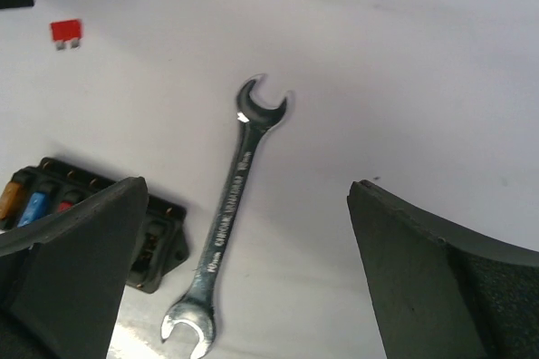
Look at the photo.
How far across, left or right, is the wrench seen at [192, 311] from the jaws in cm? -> Best guess: 3.0 cm to the left.
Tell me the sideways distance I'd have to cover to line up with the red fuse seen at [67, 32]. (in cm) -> 11.9 cm to the left, more or less.
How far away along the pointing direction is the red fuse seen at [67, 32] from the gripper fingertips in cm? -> 12.6 cm along the approach axis.
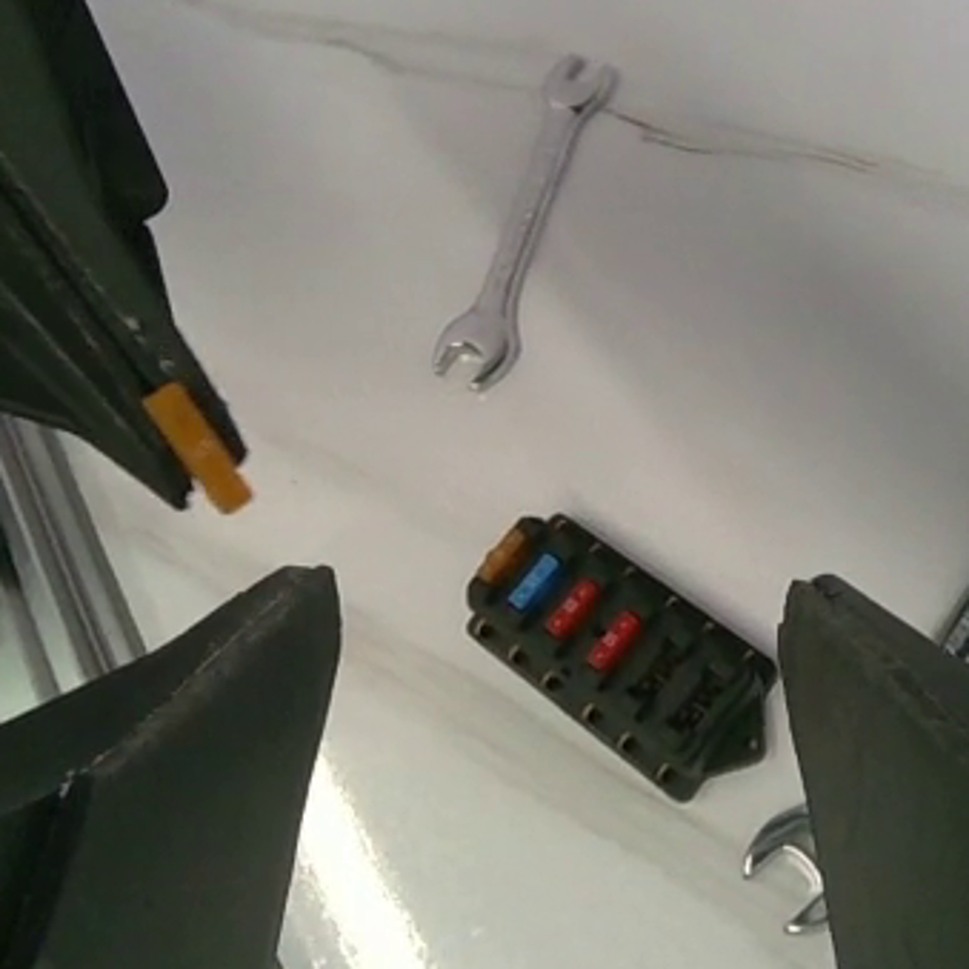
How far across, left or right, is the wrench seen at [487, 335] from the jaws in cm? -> Best guess: 3.0 cm to the left.
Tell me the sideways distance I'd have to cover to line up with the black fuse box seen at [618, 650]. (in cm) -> 1.7 cm to the right, more or less.
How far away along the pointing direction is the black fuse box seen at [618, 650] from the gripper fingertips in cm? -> 9.0 cm along the approach axis.
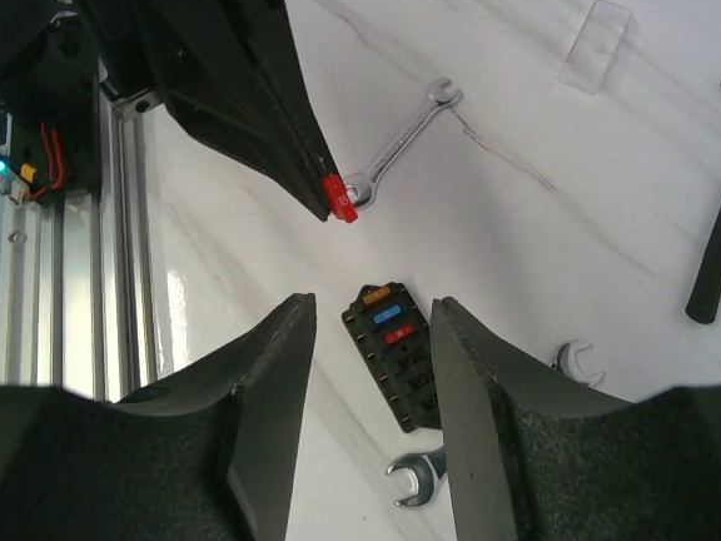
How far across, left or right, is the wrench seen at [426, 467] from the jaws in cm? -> Best guess: 3.5 cm to the right.
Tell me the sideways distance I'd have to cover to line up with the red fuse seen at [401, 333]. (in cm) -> 1.8 cm to the right, more or less.
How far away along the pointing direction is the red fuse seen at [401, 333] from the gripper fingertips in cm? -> 8.1 cm along the approach axis.
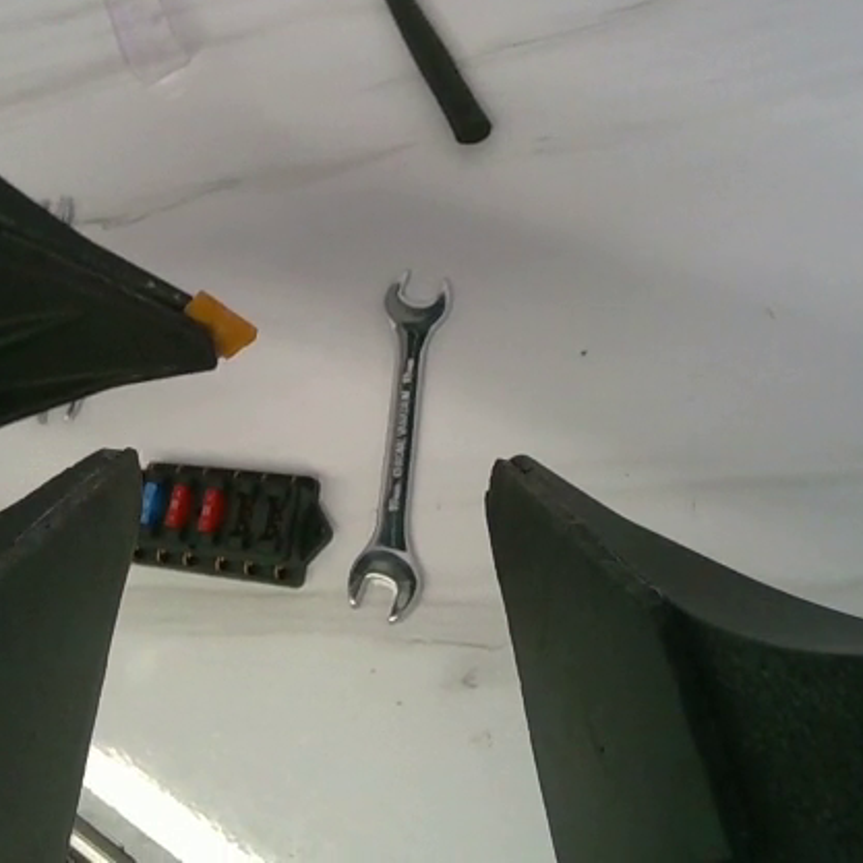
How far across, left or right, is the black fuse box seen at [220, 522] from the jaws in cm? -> Best guess: 4.4 cm to the left.
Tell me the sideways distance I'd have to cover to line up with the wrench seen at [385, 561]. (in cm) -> 3.1 cm to the right, more or less.
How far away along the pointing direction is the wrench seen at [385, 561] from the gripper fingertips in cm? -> 8.8 cm along the approach axis.
